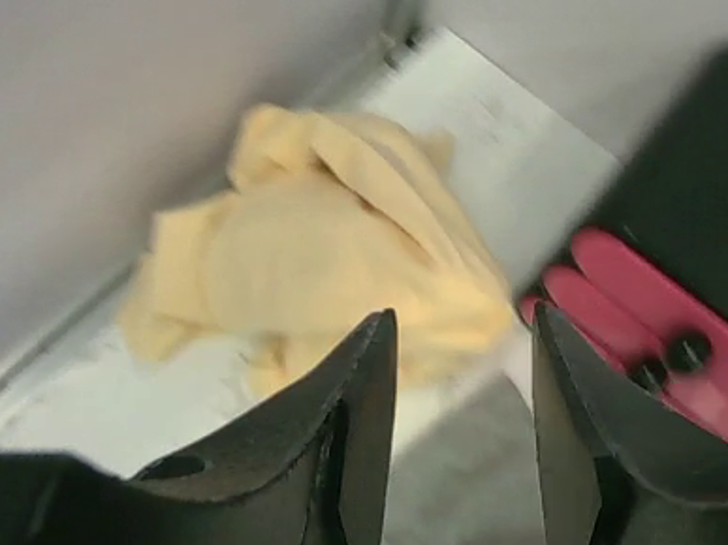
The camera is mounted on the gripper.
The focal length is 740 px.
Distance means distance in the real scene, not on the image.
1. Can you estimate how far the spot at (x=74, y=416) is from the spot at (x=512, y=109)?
about 16.5 inches
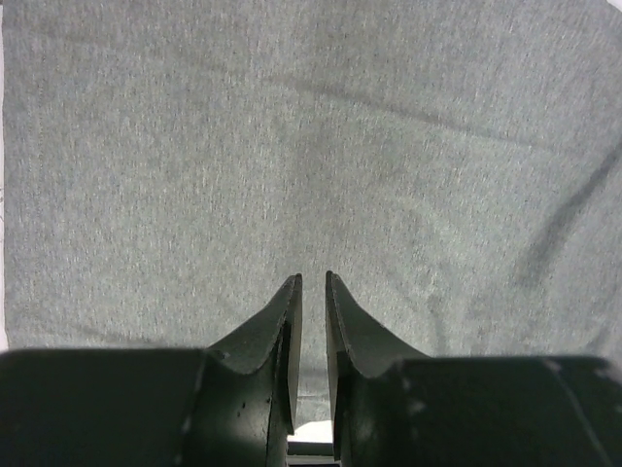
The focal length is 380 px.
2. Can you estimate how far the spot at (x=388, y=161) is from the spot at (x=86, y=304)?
about 10.0 inches
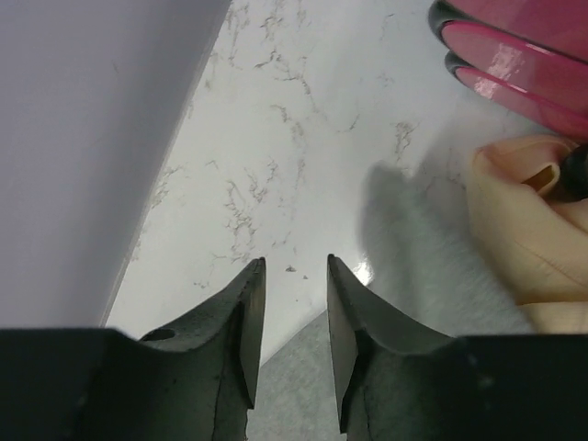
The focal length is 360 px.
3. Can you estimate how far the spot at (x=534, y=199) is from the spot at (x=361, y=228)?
about 4.8 inches
